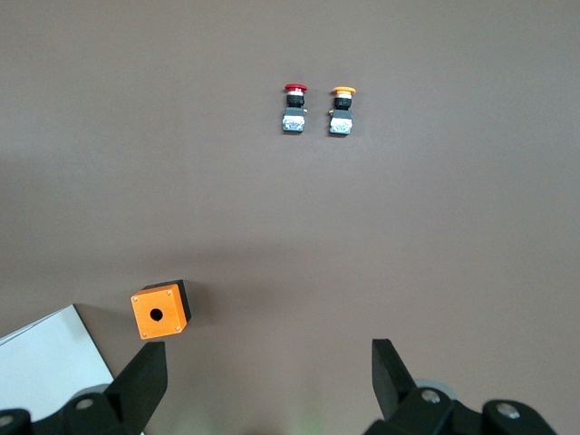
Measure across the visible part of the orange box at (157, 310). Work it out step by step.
Physical size ≈ 8.7 cm
Edges: (135, 315), (187, 304)
Size in pixels = √((187 - 135)² + (315 - 304)²) = 53 px
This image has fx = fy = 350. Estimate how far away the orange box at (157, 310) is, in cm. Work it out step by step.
Distance from the camera = focal length · physical size / size in pixels = 350 · 8.7 / 53 = 57.5 cm
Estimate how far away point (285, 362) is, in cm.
66.9
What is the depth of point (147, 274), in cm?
64.6
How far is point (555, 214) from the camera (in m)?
0.64
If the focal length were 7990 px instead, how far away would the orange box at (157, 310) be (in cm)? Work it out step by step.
Distance from the camera = focal length · physical size / size in pixels = 7990 · 8.7 / 53 = 1311.6 cm
